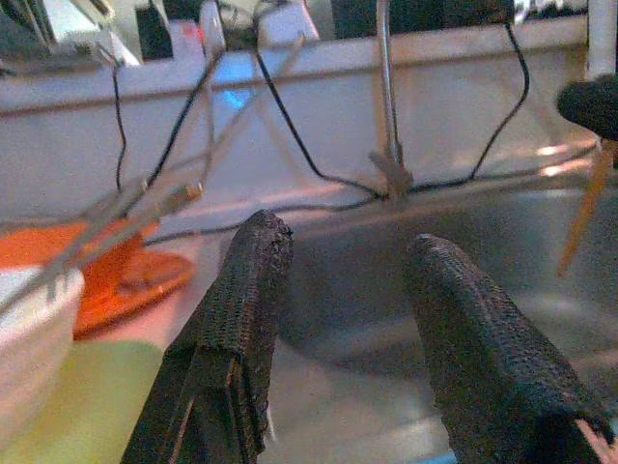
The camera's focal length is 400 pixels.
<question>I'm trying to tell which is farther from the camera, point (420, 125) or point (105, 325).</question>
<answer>point (420, 125)</answer>
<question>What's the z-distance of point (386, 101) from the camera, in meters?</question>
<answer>0.537</answer>
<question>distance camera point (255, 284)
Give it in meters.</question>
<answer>0.073</answer>
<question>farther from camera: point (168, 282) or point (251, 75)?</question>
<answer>point (251, 75)</answer>
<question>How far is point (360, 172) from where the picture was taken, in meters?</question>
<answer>0.598</answer>
